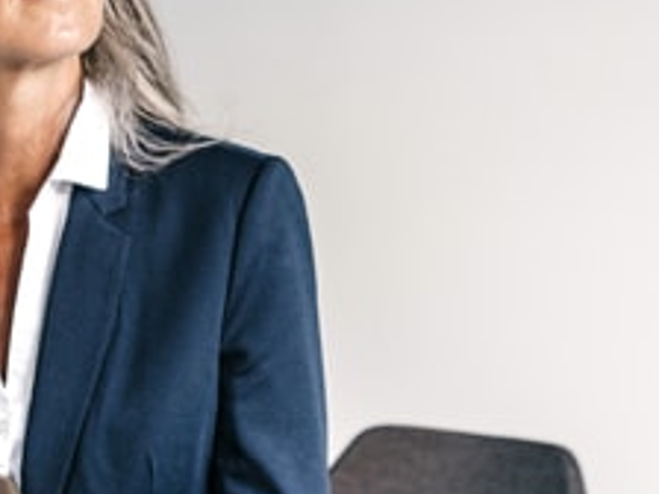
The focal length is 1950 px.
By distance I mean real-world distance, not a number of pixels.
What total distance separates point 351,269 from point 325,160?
0.89ft

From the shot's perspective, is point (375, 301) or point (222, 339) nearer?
point (222, 339)

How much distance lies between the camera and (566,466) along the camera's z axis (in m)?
2.58

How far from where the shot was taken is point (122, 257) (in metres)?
1.69

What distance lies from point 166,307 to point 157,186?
12 centimetres

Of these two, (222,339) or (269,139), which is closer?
(222,339)

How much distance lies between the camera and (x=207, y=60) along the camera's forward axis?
5.01 meters

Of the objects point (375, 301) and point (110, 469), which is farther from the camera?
point (375, 301)

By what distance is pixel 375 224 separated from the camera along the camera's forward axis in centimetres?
457

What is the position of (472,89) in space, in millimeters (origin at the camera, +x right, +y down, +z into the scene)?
(318, -351, 4362)

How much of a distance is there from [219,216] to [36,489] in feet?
0.91

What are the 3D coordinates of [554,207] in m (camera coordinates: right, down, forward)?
(0.49, -0.09, 4.20)

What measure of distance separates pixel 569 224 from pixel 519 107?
292mm

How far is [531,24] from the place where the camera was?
4.24 metres

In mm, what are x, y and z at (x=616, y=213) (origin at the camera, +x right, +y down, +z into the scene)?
(604, -72, 4093)

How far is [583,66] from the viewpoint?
13.6 ft

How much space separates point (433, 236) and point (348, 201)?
0.28 metres

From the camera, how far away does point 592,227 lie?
163 inches

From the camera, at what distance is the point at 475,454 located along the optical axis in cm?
268

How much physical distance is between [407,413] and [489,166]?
618 millimetres

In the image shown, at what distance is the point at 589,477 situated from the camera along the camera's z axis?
4144 mm
